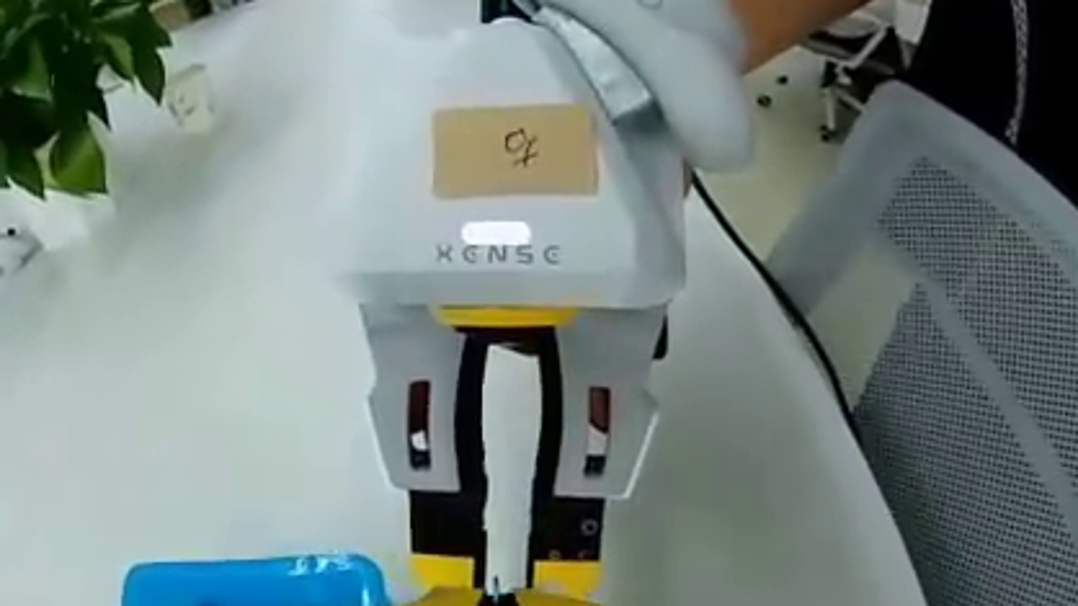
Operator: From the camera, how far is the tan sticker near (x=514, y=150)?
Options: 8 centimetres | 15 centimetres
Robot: 8 centimetres
